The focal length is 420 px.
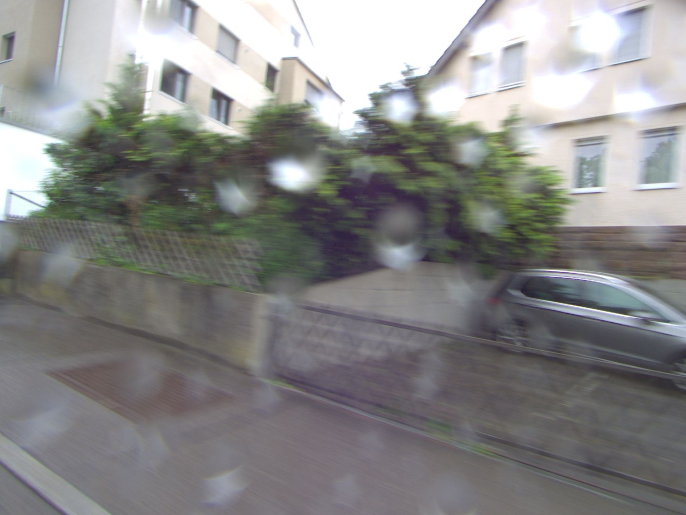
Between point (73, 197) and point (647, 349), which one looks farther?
point (73, 197)

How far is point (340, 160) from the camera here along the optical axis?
5.32 m

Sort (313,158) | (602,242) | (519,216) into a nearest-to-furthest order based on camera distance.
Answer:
(313,158) < (519,216) < (602,242)

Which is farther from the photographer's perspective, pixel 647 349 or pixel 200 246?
pixel 647 349

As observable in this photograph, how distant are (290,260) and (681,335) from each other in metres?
5.78

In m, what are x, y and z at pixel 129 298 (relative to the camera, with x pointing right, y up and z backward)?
(-3.03, -0.57, -6.12)

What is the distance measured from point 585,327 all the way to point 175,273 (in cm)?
640

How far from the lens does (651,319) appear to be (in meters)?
6.21

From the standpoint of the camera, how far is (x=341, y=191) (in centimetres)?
560

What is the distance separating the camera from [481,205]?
7044mm

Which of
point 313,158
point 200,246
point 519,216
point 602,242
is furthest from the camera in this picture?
point 602,242

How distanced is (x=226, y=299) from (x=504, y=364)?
474 cm

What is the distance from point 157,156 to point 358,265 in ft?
10.7

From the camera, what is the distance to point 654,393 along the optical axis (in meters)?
5.94

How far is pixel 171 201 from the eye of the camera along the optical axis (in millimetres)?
6532

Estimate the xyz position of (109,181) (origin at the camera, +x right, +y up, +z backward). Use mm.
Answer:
(-3758, 1176, -6989)

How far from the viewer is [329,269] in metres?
6.01

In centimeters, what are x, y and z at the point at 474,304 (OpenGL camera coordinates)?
(282, -96, -895)

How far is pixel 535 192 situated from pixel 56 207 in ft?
31.7

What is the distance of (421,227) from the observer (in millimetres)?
7312

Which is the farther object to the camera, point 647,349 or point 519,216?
point 519,216

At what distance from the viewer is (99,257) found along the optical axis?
661 centimetres

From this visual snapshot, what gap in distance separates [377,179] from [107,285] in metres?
4.35
